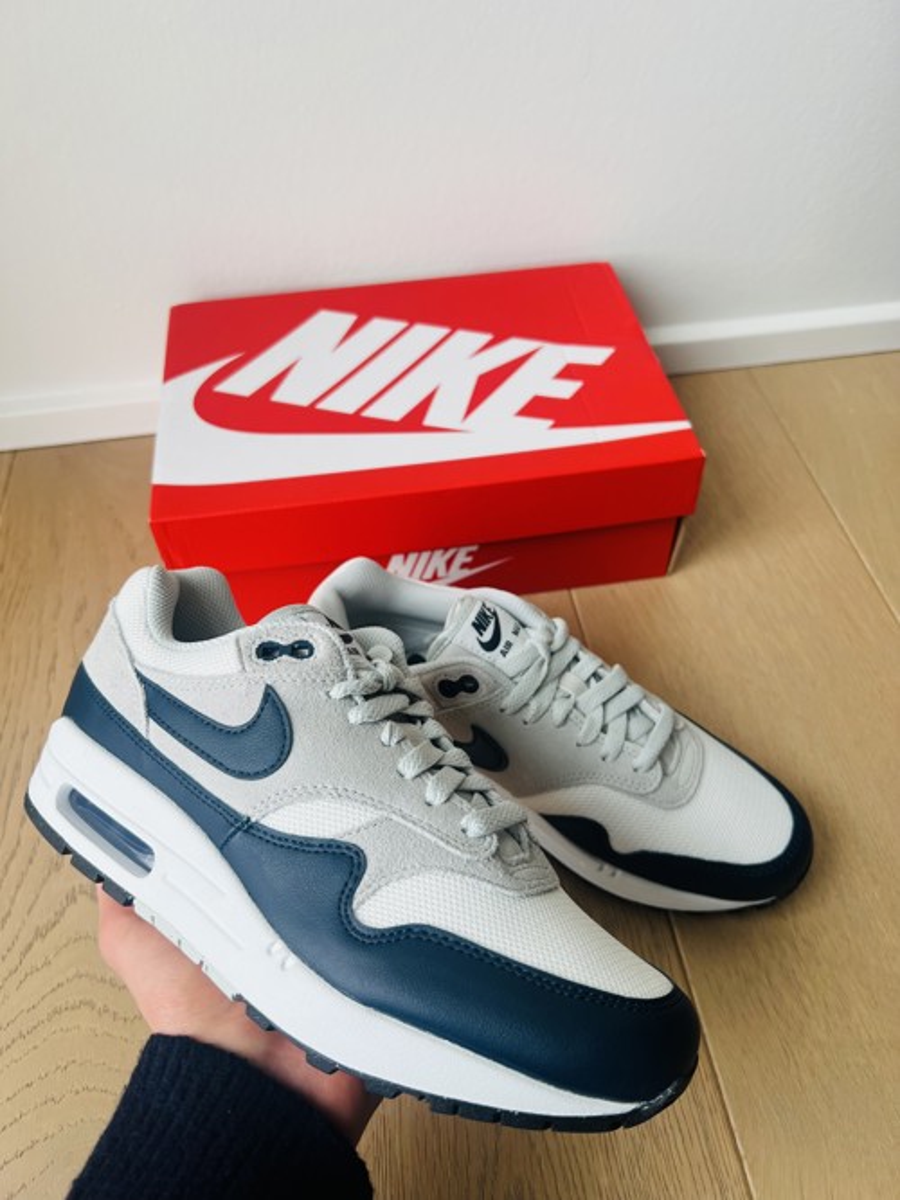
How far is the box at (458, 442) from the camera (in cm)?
64.6
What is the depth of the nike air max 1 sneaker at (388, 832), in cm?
35.0
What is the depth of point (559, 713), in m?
0.431
